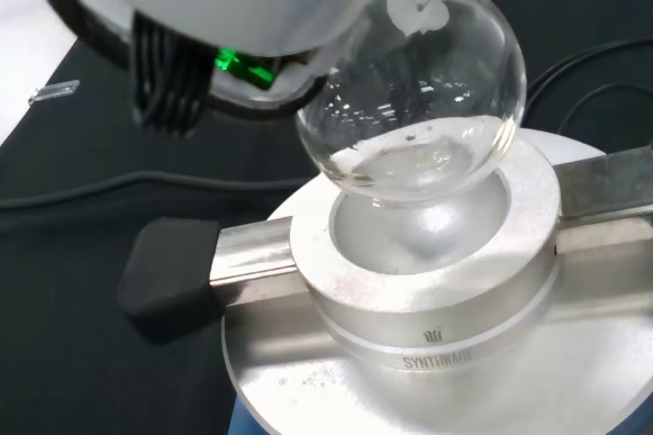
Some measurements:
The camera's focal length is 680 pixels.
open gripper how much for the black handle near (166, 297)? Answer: 2.9 cm
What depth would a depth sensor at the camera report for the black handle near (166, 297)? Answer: 21.0 cm
